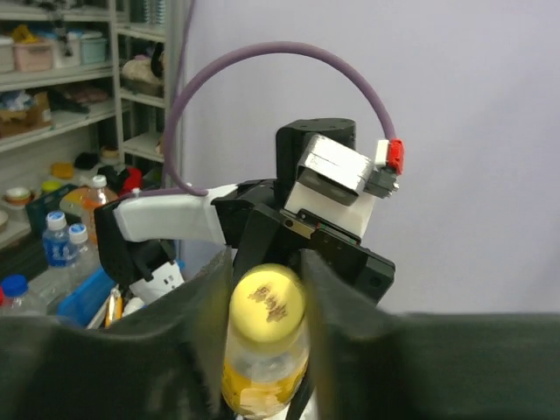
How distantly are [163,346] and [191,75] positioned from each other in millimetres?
652

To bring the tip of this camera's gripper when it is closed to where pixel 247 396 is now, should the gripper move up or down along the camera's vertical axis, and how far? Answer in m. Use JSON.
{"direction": "down", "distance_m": 0.070}

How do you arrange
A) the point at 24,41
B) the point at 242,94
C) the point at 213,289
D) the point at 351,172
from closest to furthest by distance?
the point at 213,289 < the point at 351,172 < the point at 242,94 < the point at 24,41

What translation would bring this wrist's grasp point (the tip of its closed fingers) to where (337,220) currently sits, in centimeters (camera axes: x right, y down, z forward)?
(4.4, -1.4, 9.2)

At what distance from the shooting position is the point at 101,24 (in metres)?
2.241

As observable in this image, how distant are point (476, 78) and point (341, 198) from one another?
42.5cm

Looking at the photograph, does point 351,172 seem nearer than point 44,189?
Yes

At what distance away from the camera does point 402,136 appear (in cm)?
57.5

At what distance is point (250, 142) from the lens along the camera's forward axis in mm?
663

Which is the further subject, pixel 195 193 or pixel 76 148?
pixel 76 148

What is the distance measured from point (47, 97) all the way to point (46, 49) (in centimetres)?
35.9

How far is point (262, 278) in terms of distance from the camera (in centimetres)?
13.1

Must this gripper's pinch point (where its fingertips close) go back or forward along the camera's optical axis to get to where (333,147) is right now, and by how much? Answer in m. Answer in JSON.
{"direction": "forward", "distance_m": 0.055}

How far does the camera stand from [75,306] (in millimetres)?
629

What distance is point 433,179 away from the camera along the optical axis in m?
0.590

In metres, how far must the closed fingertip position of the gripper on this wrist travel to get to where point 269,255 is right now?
0.087

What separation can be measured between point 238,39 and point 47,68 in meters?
1.972

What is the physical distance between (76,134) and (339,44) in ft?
8.554

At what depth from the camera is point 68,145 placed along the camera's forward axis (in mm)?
2515

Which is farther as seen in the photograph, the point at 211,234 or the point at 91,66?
the point at 91,66

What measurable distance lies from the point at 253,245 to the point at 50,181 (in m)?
2.697

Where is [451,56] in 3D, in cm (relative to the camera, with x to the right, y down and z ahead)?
(25.2, -23.2, 50.5)

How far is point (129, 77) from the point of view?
2.189 meters

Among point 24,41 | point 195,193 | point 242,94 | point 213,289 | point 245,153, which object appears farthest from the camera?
point 24,41

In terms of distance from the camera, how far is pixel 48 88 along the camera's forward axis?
2172 mm

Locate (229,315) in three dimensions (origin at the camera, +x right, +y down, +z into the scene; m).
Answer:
(-0.020, 0.038, 0.127)

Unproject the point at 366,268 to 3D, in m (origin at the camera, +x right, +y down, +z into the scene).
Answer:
(0.053, 0.035, 0.219)
